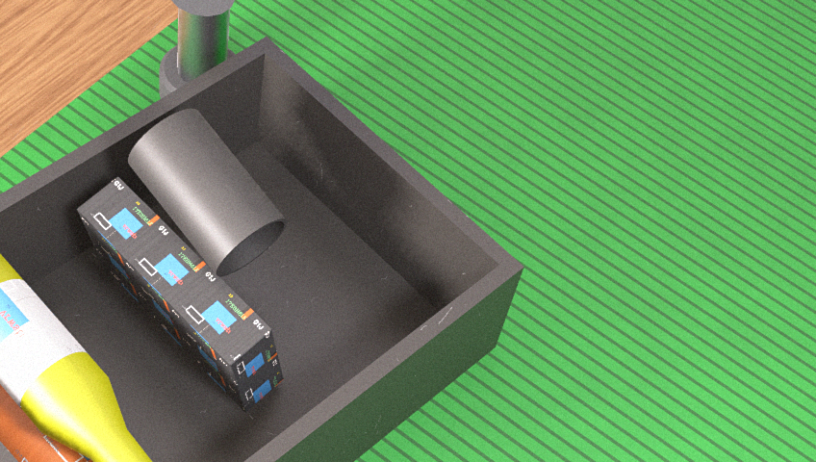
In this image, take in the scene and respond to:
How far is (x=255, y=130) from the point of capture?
132.6cm

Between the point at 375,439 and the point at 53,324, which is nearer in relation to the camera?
the point at 53,324

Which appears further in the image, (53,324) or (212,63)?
(212,63)

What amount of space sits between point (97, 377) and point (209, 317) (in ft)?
0.32

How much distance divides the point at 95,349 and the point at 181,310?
0.396 ft

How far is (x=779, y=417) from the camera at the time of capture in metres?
1.25

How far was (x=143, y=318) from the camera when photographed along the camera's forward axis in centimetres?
122.0

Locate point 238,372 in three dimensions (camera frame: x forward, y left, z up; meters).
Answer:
(1.113, 0.126, -0.104)

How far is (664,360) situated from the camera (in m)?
1.27

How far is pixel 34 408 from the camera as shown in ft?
3.43

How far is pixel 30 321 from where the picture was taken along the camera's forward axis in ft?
3.49

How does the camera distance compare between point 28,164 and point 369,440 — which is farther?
point 28,164

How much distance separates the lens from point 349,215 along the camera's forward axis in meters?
1.29

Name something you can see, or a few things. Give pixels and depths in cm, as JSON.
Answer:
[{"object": "box", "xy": [183, 294], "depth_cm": 112.0}]

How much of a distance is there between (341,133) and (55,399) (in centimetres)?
33.1

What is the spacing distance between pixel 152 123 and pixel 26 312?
0.20 metres

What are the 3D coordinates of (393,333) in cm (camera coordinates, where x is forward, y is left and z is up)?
(124.4, 1.2, -8.5)

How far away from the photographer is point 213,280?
44.28 inches
